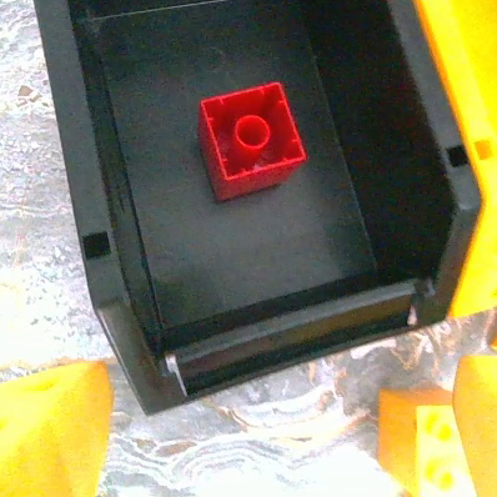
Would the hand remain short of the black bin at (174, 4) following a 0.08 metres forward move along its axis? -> yes
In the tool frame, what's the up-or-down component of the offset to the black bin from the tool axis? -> 0.056 metres up
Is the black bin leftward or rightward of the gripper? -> left
